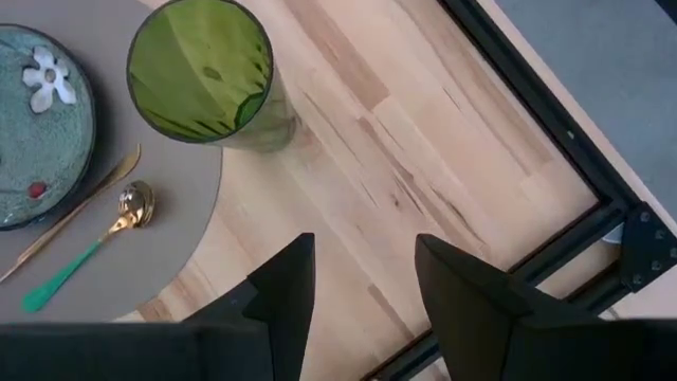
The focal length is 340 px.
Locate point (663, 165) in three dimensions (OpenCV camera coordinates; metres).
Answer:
(1.118, -0.089, 1.167)

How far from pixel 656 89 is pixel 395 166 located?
135.6 centimetres

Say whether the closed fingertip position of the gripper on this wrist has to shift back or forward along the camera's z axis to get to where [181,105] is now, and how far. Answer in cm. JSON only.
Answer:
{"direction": "forward", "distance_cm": 14.6}

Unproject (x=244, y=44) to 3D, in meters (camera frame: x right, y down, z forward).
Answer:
(-0.067, -0.107, 0.250)

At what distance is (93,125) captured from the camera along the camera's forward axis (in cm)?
34.6

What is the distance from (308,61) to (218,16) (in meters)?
0.154

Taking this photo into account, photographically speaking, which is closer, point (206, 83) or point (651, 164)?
point (206, 83)

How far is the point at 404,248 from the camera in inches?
14.02

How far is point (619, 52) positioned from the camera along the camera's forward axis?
1179 mm

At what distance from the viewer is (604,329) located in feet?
0.137

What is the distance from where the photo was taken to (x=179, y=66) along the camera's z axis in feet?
0.801

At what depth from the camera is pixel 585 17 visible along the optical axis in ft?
3.894

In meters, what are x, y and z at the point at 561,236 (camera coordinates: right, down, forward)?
(0.223, 0.045, 0.340)

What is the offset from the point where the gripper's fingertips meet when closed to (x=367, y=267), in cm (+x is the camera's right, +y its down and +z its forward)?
(2.1, 6.0, 24.8)

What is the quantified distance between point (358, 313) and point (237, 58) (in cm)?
26.8

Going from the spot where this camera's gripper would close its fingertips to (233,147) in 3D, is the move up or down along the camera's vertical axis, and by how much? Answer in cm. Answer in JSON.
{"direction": "up", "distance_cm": 5.1}

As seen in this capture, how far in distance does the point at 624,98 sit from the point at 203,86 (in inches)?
56.64

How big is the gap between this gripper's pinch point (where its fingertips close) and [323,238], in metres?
0.253

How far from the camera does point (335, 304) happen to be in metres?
0.358

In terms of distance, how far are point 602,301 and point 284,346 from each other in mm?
380

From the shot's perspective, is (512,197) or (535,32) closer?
(512,197)

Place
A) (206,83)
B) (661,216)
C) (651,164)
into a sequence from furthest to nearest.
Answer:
(651,164) > (661,216) > (206,83)

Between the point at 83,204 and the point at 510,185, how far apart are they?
0.453 m

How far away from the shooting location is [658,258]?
1.051 ft

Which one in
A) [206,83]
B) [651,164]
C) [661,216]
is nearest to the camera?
[206,83]

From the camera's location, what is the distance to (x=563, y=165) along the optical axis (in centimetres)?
35.1
